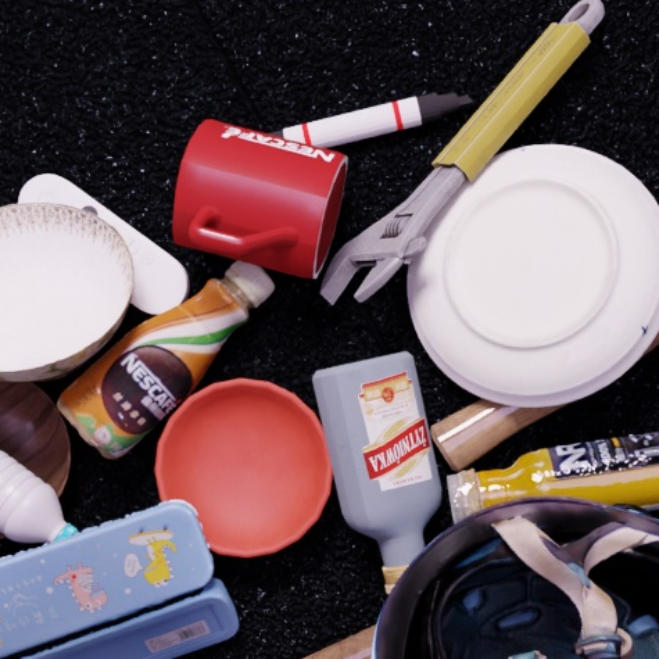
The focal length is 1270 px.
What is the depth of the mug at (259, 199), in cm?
83.7
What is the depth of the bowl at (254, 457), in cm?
88.5
